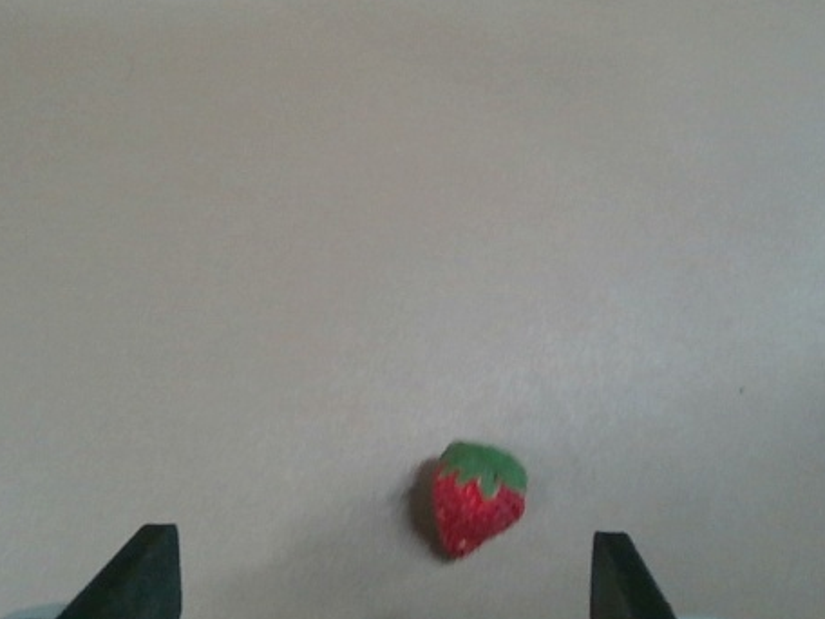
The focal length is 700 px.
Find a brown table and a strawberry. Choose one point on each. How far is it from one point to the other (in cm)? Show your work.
Brown table: at (389, 138), depth ≈ 28.5 cm
Strawberry: at (478, 500), depth ≈ 21.5 cm
Offset across the image ≈ 13.1 cm
Depth offset = 28.5 - 21.5 = 7.0 cm
Total distance = √(offset across the image² + depth offset²) = √(13.1² + 7.0²) = 14.9 cm
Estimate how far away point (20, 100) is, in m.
0.25
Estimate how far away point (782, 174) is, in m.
0.34
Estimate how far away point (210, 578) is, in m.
0.21
